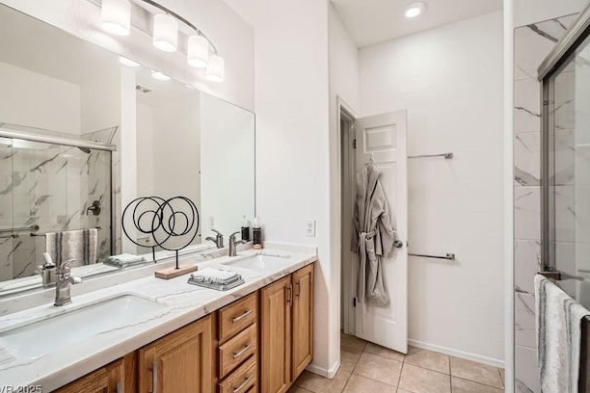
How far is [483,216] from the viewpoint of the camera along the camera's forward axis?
208 centimetres

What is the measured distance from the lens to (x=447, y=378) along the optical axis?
1.89 meters

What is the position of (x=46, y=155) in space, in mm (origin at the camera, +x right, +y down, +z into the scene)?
(-1061, -175, 1115)

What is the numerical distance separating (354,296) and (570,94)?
2018 mm

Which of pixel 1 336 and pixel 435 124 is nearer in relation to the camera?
pixel 1 336

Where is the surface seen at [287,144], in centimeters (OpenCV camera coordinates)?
(-6, -42, 208)

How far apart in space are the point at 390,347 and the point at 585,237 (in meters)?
1.64

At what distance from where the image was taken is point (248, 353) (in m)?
1.30

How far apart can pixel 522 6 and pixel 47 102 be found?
2334 millimetres

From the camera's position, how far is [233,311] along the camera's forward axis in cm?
121

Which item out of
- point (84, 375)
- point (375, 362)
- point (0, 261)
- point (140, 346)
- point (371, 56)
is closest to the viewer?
point (84, 375)

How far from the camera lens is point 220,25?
1.92m

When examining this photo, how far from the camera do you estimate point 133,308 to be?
1.15 m

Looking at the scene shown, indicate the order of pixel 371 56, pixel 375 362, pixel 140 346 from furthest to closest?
1. pixel 371 56
2. pixel 375 362
3. pixel 140 346

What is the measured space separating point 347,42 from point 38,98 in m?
2.16

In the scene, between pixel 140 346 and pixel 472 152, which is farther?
pixel 472 152

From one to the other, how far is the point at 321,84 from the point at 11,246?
1.89 meters

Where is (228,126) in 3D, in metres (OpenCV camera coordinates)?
(-0.53, -0.56, 2.07)

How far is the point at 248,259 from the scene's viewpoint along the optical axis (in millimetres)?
1936

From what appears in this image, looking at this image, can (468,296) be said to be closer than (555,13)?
No

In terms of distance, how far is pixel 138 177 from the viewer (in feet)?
4.77

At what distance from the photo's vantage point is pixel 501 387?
1.80 metres

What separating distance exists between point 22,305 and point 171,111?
3.88 feet
